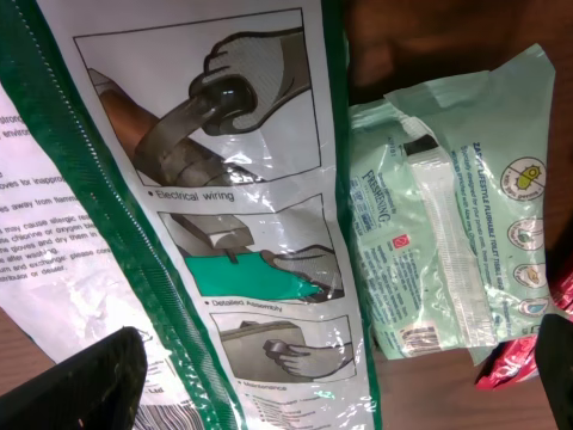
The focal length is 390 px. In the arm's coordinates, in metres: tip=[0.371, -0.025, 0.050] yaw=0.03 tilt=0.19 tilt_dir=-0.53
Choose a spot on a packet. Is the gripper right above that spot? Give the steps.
Packet: pixel (146, 214)
Where the gripper would land: (316, 274)
Gap right in the picture ≈ -0.049 m
Gap up in the picture ≈ 0.019 m
Picture right, in the arm's axes = (cos(yaw), sin(yaw)) = (cos(0.03), sin(0.03)) = (1.000, 0.030)
Picture up, in the arm's axes = (-sin(yaw), cos(yaw)) = (-0.030, 1.000)
Move = gap right * picture right + gap up * picture up = -0.049 * (1.000, 0.030) + 0.019 * (-0.030, 1.000) = (-0.050, 0.018) m
Target = tip + move = (0.371, -0.025) + (-0.050, 0.018) = (0.321, -0.007) m
Distance to move = sqrt((-0.050)^2 + 0.018^2) = 0.053 m
Lined up (within 0.02 m)? 0.053 >= 0.02, so no
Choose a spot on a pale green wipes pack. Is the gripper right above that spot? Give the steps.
Pale green wipes pack: pixel (476, 112)
Where the gripper would land: (316, 274)
Gap right in the picture ≈ 0.046 m
Gap up in the picture ≈ 0.049 m
Picture right, in the arm's axes = (cos(yaw), sin(yaw)) = (cos(0.03), sin(0.03)) = (1.000, 0.030)
Picture up, in the arm's axes = (-sin(yaw), cos(yaw)) = (-0.030, 1.000)
Move = gap right * picture right + gap up * picture up = 0.046 * (1.000, 0.030) + 0.049 * (-0.030, 1.000) = (0.045, 0.050) m
Target = tip + move = (0.371, -0.025) + (0.045, 0.050) = (0.416, 0.025) m
Distance to move = sqrt(0.045^2 + 0.050^2) = 0.067 m
Lined up (within 0.02 m)? 0.067 >= 0.02, so no
